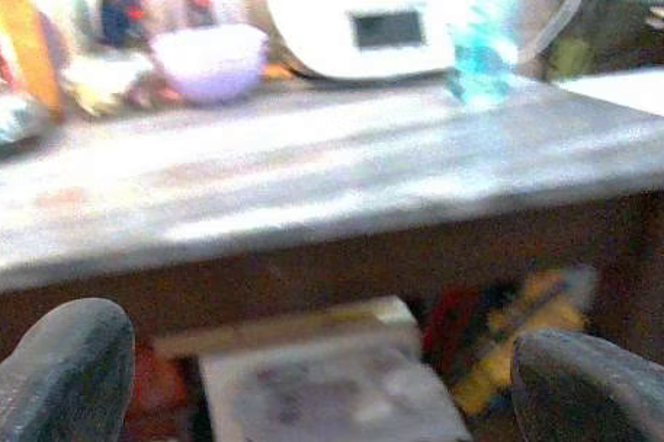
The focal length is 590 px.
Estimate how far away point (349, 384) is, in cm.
92.7
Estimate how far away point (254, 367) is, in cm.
97.9
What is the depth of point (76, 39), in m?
0.903
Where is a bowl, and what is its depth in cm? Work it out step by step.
Location: (214, 63)
Edges: (160, 70), (265, 60)
Size in pixels = √((265 - 160)² + (70 - 60)²) = 105 px
Actual size ≈ 13.0 cm
Distance from the camera = focal length · actual size / size in pixels = 590 · 13.0 / 105 = 73.0 cm
